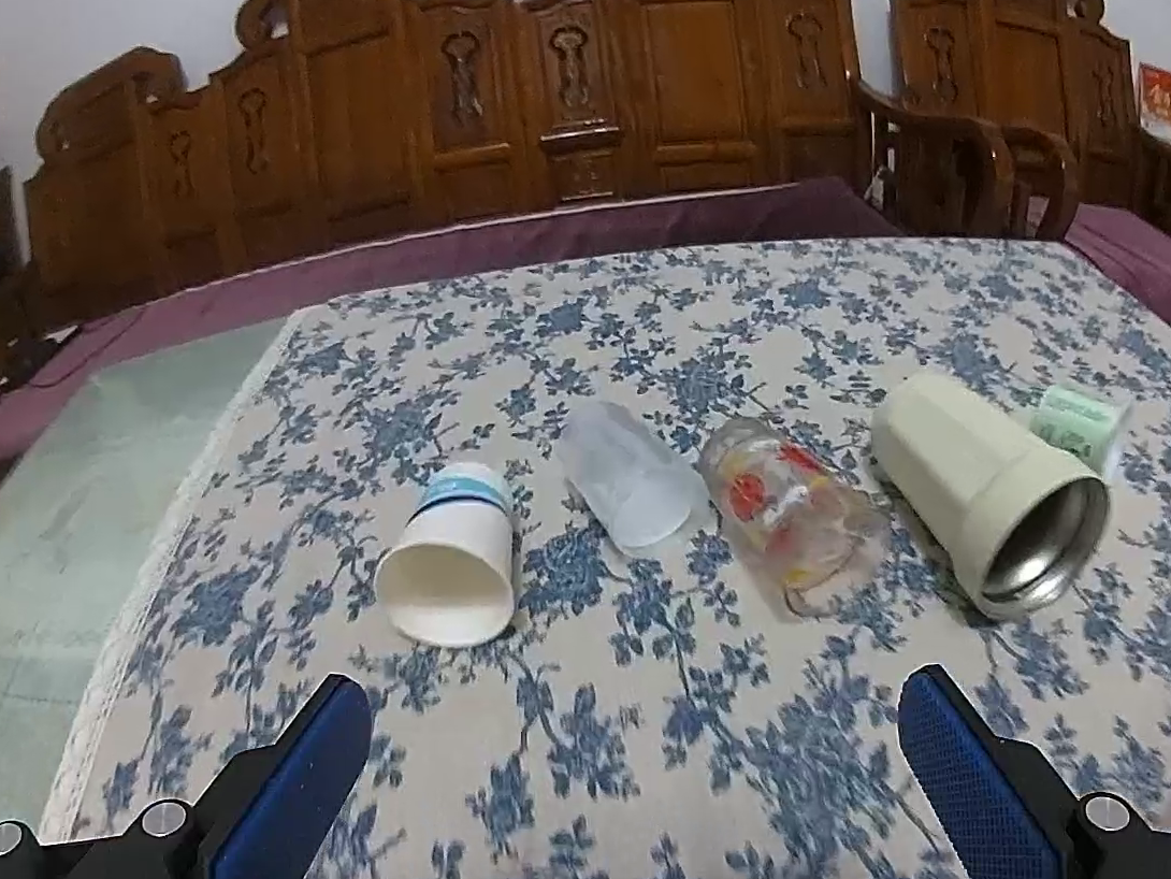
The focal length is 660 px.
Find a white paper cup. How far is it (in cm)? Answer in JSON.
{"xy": [450, 562], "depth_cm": 30.4}
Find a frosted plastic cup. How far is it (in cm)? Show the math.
Position in the image: (630, 478)
Edges: (576, 407), (677, 537)
Apparent size = sqrt((677 - 576)**2 + (537 - 407)**2) = 165 px
Real size ~ 9.6 cm
Distance from the camera = focal length * real size / apparent size = 660 * 9.6 / 165 = 38.4 cm
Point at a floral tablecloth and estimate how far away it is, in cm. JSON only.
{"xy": [638, 782], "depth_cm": 26.6}
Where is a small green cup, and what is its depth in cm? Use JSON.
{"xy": [1081, 424], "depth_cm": 35.9}
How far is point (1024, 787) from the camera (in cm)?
7.4
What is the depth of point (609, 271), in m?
0.673
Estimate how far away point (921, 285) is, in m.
0.612
